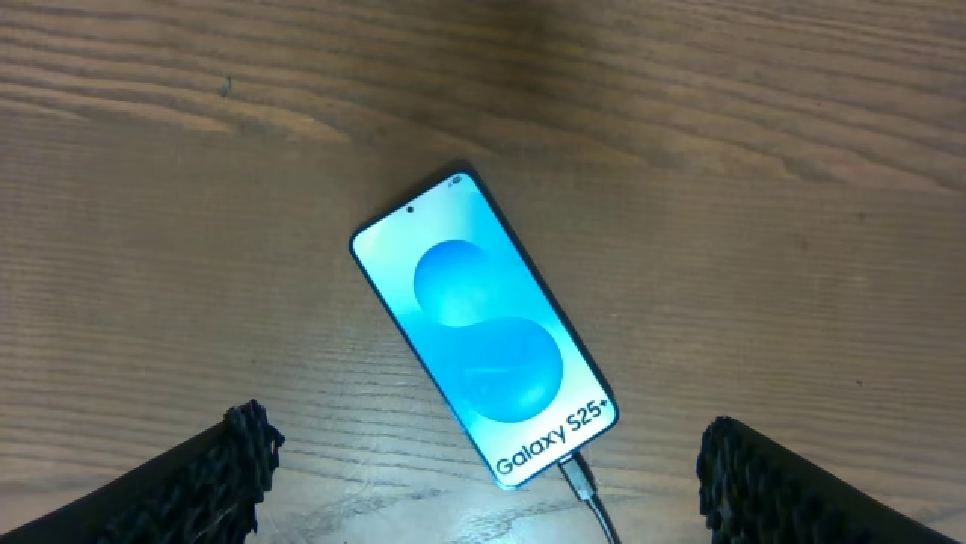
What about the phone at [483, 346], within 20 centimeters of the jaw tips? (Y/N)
Y

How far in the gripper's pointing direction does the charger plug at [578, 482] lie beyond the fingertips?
11.4 centimeters

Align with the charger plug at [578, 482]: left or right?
right

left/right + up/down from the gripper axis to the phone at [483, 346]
left 0.1 centimeters; down 7.3 centimeters

